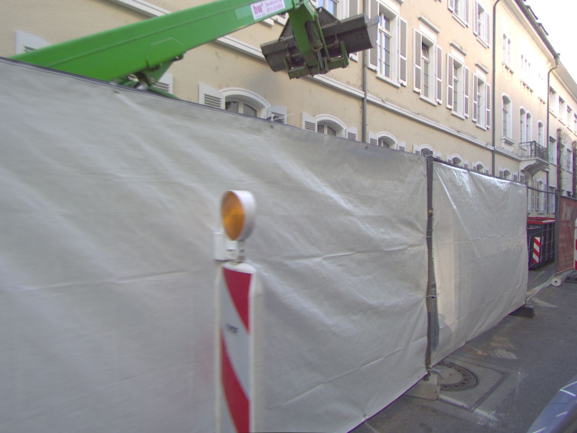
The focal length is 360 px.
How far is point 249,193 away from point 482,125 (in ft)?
61.6

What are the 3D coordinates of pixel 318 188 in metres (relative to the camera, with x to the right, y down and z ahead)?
(0.18, -0.16, 2.15)

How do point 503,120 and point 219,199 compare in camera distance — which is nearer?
point 219,199

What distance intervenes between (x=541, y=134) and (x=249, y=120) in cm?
3029

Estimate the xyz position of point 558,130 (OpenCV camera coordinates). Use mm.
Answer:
(22202, -6785, 29717)

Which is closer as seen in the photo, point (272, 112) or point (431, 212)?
point (272, 112)

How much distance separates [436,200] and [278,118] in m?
2.00

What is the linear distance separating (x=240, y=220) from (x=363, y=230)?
1.04m

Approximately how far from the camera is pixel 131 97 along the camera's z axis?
143 cm

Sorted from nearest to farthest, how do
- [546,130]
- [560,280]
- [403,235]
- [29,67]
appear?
[29,67] → [403,235] → [560,280] → [546,130]

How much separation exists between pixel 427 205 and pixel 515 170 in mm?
21702

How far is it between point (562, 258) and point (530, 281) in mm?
1118

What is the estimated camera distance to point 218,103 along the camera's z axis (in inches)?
56.7

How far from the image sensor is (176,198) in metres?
1.28

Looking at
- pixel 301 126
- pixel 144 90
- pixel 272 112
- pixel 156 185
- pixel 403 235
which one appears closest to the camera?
pixel 144 90

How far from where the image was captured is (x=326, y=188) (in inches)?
86.7

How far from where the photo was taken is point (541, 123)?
25183mm

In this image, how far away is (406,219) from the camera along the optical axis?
279cm

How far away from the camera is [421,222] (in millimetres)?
2924

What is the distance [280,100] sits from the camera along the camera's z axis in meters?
1.92

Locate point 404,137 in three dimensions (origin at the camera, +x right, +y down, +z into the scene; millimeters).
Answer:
(3971, -2619, 12344)

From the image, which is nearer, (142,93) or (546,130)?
(142,93)

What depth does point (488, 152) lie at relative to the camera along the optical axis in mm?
18073
